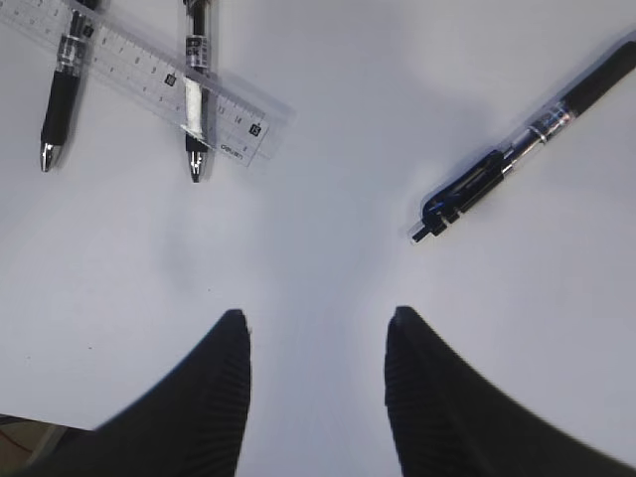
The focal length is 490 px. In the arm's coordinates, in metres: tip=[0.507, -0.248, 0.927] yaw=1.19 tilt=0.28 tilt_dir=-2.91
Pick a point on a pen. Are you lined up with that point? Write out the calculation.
Pen: at (527, 139)
Where the gripper would land: (353, 218)
Error right in the image ≈ 0.081 m
Error up in the image ≈ 0.040 m
Image right, in the arm's axes = (cos(yaw), sin(yaw)) = (cos(1.19), sin(1.19)) = (0.372, 0.928)
Image up, in the arm's axes = (-sin(yaw), cos(yaw)) = (-0.928, 0.372)
Move = error right × image right + error up × image up = 0.081 × (0.372, 0.928) + 0.040 × (-0.928, 0.372) = (-0.007, 0.090) m
Goal = tip + move = (0.507, -0.248) + (-0.007, 0.090) = (0.500, -0.158) m
Distance to move = √((-0.007)² + 0.090²) = 0.090 m
Lined up (within 0.02 m)? 0.090 ≥ 0.02, so no
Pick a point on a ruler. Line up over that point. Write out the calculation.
Ruler: at (150, 75)
Where the gripper would land: (353, 218)
Error right in the image ≈ -0.103 m
Error up in the image ≈ 0.072 m
Image right, in the arm's axes = (cos(yaw), sin(yaw)) = (cos(1.19), sin(1.19)) = (0.372, 0.928)
Image up, in the arm's axes = (-sin(yaw), cos(yaw)) = (-0.928, 0.372)
Move = error right × image right + error up × image up = -0.103 × (0.372, 0.928) + 0.072 × (-0.928, 0.372) = (-0.105, -0.069) m
Goal = tip + move = (0.507, -0.248) + (-0.105, -0.069) = (0.402, -0.317) m
Distance to move = √((-0.105)² + (-0.069)²) = 0.126 m
Lined up to begin with (within 0.02 m)? 0.126 ≥ 0.02, so no
